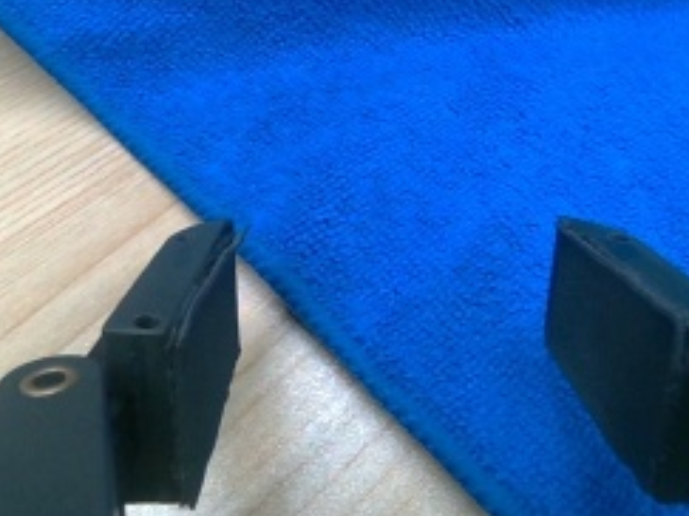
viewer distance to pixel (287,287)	10.2 cm
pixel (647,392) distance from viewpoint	7.4 cm
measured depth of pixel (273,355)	11.3 cm
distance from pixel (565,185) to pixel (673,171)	2.3 cm
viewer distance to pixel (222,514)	10.6 cm
